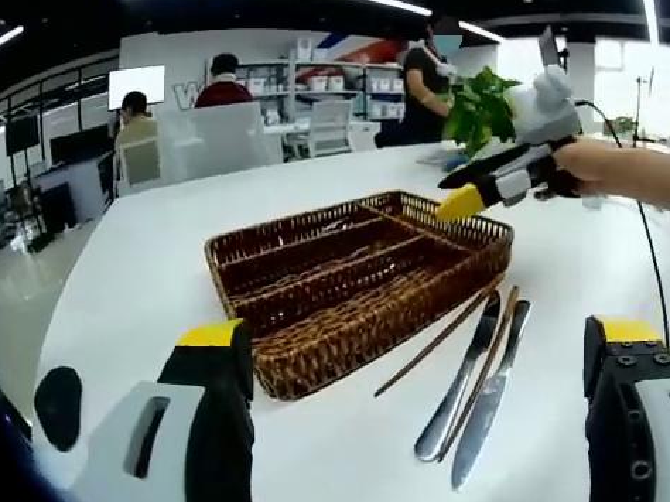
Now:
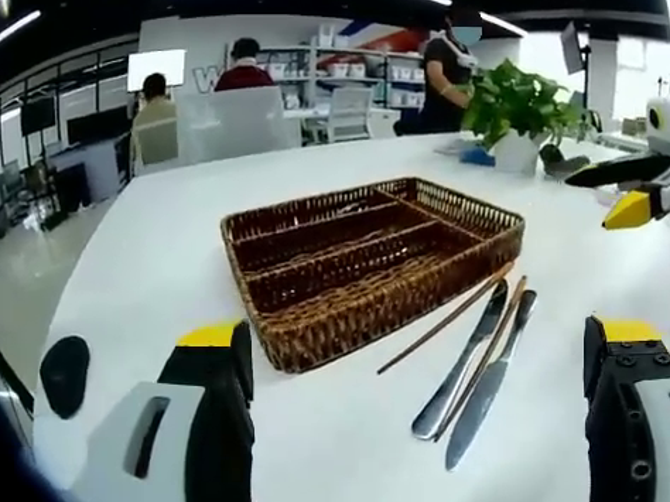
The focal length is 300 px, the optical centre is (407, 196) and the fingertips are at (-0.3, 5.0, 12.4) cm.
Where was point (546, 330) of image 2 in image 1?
[543, 337]
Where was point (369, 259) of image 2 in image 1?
[357, 278]
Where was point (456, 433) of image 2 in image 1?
[460, 452]
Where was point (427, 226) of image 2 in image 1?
[414, 241]
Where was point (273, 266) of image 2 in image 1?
[260, 289]
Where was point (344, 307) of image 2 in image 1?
[335, 331]
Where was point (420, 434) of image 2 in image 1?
[423, 455]
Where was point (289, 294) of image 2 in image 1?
[277, 318]
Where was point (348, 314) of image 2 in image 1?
[340, 338]
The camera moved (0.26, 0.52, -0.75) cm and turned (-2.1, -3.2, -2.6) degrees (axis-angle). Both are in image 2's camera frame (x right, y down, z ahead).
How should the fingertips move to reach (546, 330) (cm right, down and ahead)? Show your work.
Same point in image 1: (543, 337)
Lens distortion: too large to triangulate
Depth ≈ 25.4 cm
Right of the camera ≈ 13.8 cm
Down from the camera ≈ 13.3 cm
Offset = (right, down, depth) - fingertips = (13.8, 13.3, 25.4) - (-0.3, 5.0, 12.4) = (14.1, 8.3, 13.0) cm
Between the fingers? no
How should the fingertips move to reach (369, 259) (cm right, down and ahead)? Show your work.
Same point in image 1: (357, 278)
Lens distortion: small
Corrected for the turn = (357, 278) rotated by (2.1, 3.2, 2.6) degrees = (371, 264)
Parallax in y = 264 - 259 = 5 px, too small to triangulate
Depth ≈ 32.6 cm
Right of the camera ≈ -4.2 cm
Down from the camera ≈ 7.0 cm
Offset = (right, down, depth) - fingertips = (-4.2, 7.0, 32.6) - (-0.3, 5.0, 12.4) = (-3.9, 2.0, 20.2) cm
Between the fingers? no
